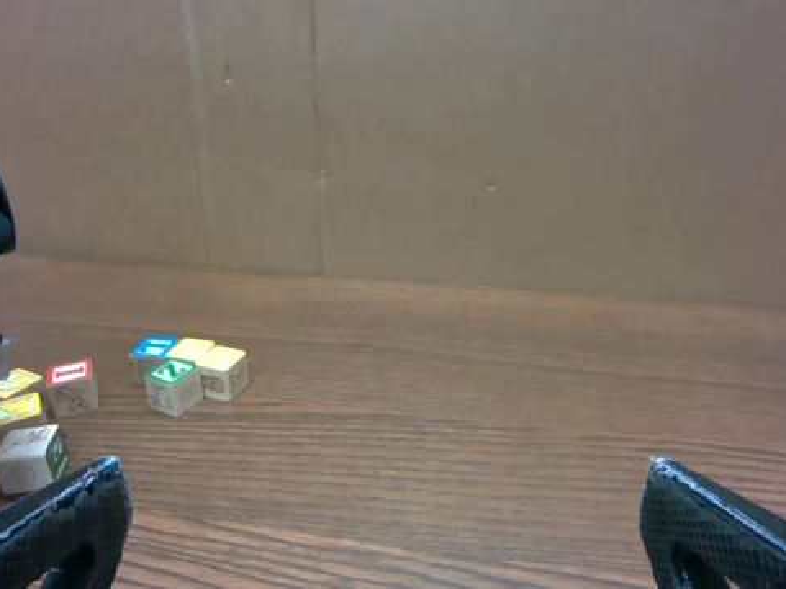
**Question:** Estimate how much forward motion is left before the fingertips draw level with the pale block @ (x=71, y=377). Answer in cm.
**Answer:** The approach-axis offset between the TCP and the pale block @ (x=71, y=377) is 26.2cm.

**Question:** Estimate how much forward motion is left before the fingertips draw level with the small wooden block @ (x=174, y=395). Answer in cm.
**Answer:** The approach-axis offset between the TCP and the small wooden block @ (x=174, y=395) is 25.7cm.

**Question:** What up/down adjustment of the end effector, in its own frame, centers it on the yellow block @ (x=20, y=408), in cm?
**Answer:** In the end effector's frame, the vertical correction needed to align with the yellow block @ (x=20, y=408) is 15.4cm down.

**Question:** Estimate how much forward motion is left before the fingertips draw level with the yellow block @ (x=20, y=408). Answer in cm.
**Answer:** The approach-axis offset between the TCP and the yellow block @ (x=20, y=408) is 22.5cm.

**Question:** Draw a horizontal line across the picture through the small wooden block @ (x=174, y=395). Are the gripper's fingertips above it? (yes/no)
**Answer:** No.

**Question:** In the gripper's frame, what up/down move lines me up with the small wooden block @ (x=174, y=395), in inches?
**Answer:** The gripper's vertical error to the small wooden block @ (x=174, y=395), expressed in its own frame, is 6.5in down.

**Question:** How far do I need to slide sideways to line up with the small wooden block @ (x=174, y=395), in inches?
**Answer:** Compared with the fingertips, the small wooden block @ (x=174, y=395) sits off to the side by 6.2in left.

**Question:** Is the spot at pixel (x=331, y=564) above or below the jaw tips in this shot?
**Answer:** In the shot, the spot at pixel (x=331, y=564) is below the jaw tips.

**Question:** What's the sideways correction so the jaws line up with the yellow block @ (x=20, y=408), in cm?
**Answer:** For the fingers to line up with the yellow block @ (x=20, y=408), the hand should shift 25.3cm left.

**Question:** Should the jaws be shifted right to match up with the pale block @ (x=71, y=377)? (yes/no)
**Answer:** no

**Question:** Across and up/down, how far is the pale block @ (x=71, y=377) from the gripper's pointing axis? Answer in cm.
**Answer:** To center the pale block @ (x=71, y=377) on the tool axis, the gripper moves 23.7cm left and 15.3cm down.

